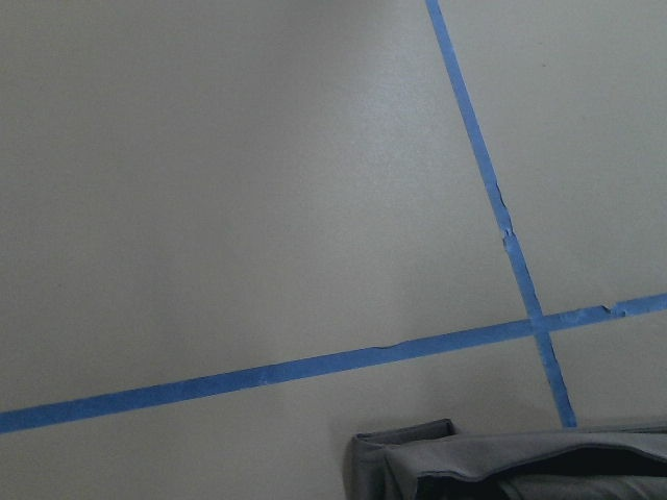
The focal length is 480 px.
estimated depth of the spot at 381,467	25.3 centimetres.
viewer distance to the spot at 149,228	27.9 centimetres.
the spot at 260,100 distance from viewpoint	31.6 centimetres.
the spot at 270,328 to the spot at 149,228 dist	9.1 centimetres.
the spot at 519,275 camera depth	30.4 centimetres.
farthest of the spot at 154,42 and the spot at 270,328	The spot at 154,42.
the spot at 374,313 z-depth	28.2 centimetres.
